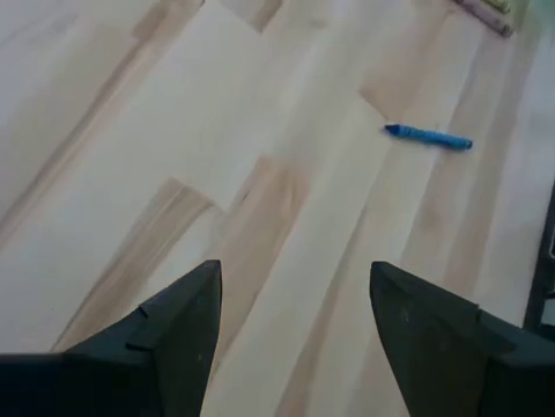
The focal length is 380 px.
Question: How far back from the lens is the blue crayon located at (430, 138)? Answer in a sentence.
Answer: The z-distance from the camera to the blue crayon located at (430, 138) is 0.319 m.

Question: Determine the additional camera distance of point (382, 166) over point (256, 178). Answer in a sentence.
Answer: The extra depth of point (382, 166) over point (256, 178) is 0.048 m.

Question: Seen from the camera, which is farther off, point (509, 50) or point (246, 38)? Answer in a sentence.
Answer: Between point (509, 50) and point (246, 38), the object deeper in the scene is point (509, 50).

